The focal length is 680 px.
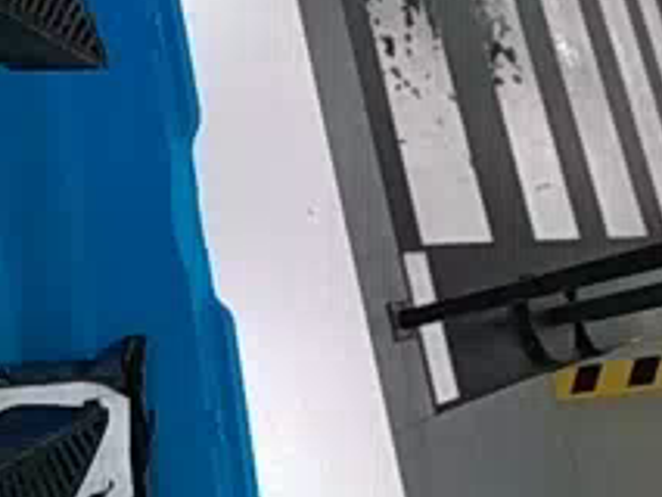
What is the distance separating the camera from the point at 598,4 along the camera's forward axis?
3770 millimetres

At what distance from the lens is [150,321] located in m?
0.299

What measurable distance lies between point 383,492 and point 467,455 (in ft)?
4.683

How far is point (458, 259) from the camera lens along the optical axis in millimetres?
2003

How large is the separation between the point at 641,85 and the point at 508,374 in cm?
275.7

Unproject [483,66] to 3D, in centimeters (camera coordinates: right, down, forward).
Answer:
(56.5, -67.5, 247.6)

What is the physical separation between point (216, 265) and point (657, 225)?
11.761 ft

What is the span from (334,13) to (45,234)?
1.696m

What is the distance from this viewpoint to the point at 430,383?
1751 mm

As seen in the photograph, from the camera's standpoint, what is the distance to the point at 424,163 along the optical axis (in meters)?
2.007

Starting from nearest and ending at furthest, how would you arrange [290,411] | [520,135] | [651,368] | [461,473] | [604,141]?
1. [290,411]
2. [461,473]
3. [651,368]
4. [520,135]
5. [604,141]

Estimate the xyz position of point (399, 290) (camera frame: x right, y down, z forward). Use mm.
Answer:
(179, 109, 1762)

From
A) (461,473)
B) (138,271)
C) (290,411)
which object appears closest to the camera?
(138,271)

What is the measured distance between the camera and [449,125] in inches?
85.75

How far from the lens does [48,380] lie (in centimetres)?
26.5

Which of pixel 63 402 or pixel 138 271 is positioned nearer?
pixel 63 402

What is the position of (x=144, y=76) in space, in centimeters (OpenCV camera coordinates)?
(-8.5, -7.9, 30.9)

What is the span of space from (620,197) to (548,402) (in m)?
1.445

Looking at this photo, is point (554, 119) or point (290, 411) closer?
point (290, 411)

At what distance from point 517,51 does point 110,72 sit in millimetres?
2679

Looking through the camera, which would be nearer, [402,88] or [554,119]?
[402,88]

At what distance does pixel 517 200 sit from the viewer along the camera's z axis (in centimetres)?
238.8

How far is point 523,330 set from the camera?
7.150 ft
